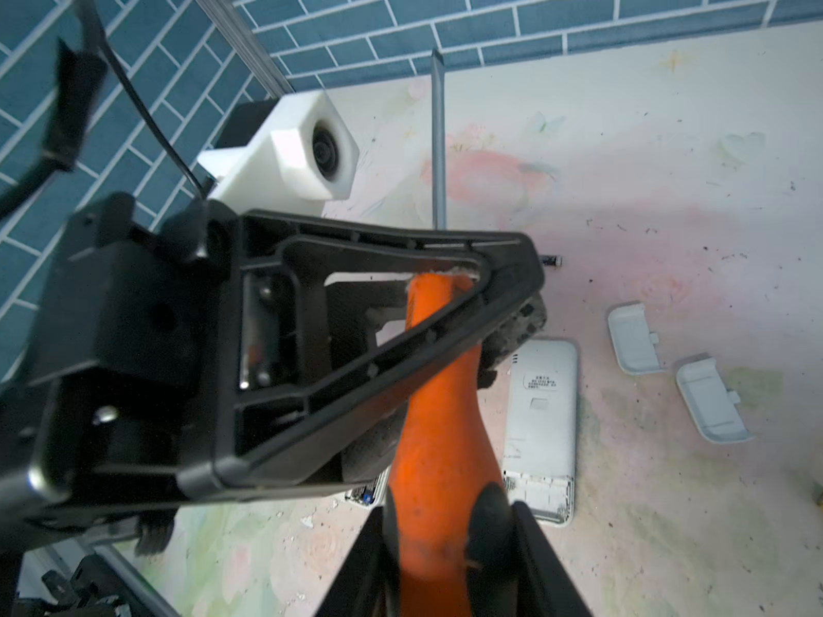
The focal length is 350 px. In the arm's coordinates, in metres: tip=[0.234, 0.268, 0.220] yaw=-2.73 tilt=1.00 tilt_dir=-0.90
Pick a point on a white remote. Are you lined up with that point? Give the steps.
White remote: at (541, 406)
Going straight down, the gripper lands at: (441, 522)
Gap right in the image ≈ 0.010 m
Gap up in the image ≈ 0.074 m
Image right, in the arm's axes = (cos(yaw), sin(yaw)) = (cos(-2.73), sin(-2.73)) = (-0.916, -0.400)
Image up, in the arm's axes = (-sin(yaw), cos(yaw)) = (0.400, -0.916)
Move = gap right × image right + gap up × image up = 0.010 × (-0.916, -0.400) + 0.074 × (0.400, -0.916) = (0.020, -0.072) m
Target = tip + move = (0.234, 0.268) + (0.020, -0.072) = (0.254, 0.196) m
Distance to move = √(0.020² + (-0.072)²) = 0.075 m
Lined up (within 0.02 m)? 0.075 ≥ 0.02, so no
